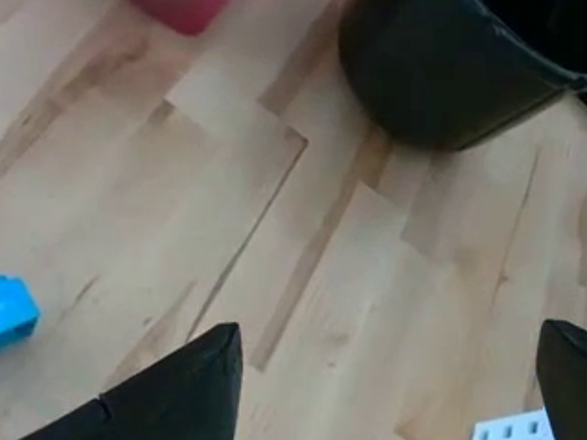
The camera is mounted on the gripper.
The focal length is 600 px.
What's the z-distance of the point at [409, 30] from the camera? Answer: The depth is 36.6 cm.
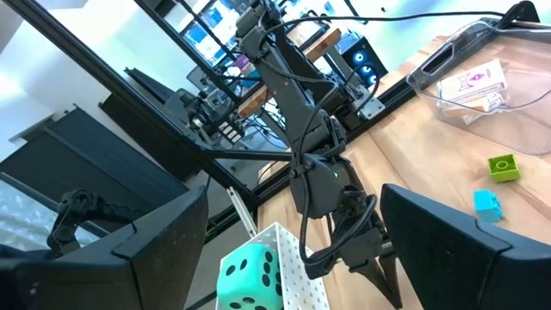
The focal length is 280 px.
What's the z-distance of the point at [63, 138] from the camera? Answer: The depth is 282.2 cm.
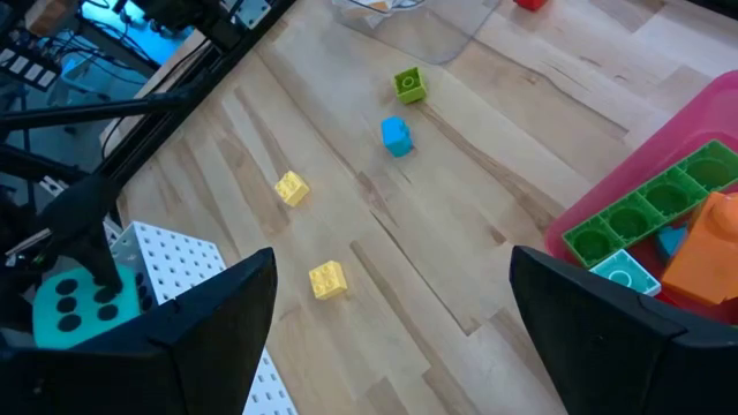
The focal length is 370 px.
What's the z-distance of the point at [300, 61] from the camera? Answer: The depth is 56.8 cm.
